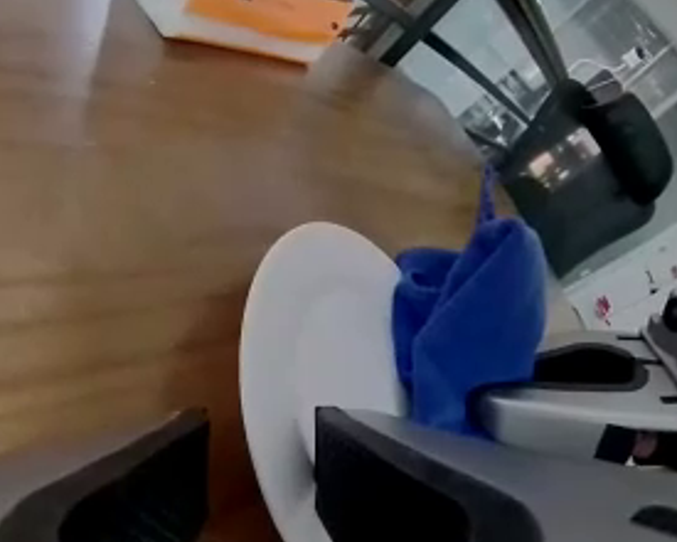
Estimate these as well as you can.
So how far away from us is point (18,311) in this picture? 8 cm
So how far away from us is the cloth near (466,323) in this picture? 17 cm
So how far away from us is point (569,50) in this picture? 314 cm
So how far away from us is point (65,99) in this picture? 12 cm
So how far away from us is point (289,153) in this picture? 22 cm
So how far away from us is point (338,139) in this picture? 27 cm
